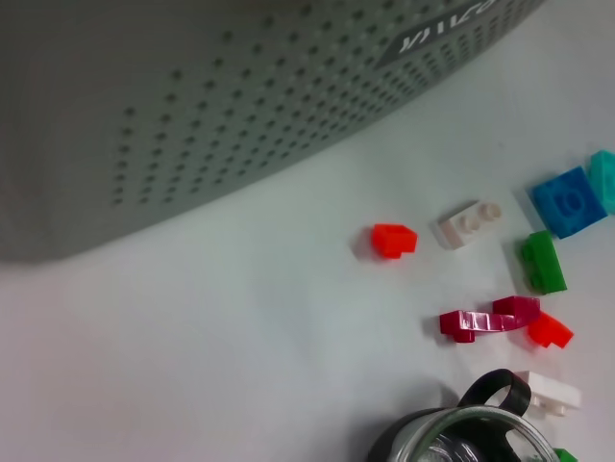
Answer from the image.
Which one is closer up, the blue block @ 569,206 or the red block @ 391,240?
Looks like the red block.
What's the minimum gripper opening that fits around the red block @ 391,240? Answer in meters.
That'd be about 0.021 m.
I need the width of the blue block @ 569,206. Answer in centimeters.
Around 3.2 cm, I'd say.
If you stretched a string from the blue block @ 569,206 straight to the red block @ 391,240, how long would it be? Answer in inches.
The distance is about 4.5 in.
